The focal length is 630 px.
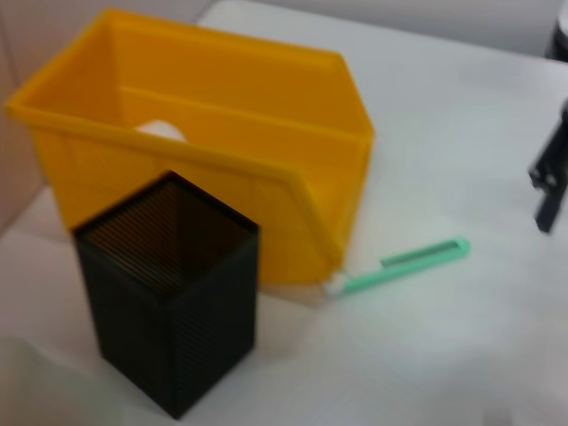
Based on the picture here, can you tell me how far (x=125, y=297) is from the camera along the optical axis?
318mm

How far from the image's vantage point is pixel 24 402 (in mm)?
334

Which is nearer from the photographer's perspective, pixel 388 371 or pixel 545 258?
pixel 388 371

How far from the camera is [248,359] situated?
403 mm

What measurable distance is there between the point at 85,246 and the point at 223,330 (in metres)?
0.091

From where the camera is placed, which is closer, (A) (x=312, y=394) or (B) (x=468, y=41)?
(A) (x=312, y=394)

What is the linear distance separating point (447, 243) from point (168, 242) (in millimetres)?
216

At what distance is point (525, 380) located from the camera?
0.407 m

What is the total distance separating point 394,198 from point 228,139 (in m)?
0.147

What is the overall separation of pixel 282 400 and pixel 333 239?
0.105 meters

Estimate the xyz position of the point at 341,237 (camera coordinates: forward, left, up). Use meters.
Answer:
(0.405, -0.037, -0.016)

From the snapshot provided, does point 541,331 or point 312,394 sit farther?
point 541,331

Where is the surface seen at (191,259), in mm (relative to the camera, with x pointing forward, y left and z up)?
(401, 59, -30)

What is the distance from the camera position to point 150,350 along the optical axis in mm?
334

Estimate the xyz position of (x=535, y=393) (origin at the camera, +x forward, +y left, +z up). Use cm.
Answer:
(40.0, -16.0, -11.5)

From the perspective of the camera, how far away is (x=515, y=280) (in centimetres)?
47.1

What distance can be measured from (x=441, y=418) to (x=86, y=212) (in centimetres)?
27.4

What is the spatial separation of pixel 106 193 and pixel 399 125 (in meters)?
0.304

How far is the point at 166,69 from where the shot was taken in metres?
0.490

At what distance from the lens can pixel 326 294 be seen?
0.447 metres

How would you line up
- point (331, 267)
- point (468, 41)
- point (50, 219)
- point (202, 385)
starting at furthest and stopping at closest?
point (468, 41), point (50, 219), point (331, 267), point (202, 385)

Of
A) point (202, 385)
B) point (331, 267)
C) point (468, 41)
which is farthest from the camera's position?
point (468, 41)

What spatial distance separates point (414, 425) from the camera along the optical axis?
14.87 inches
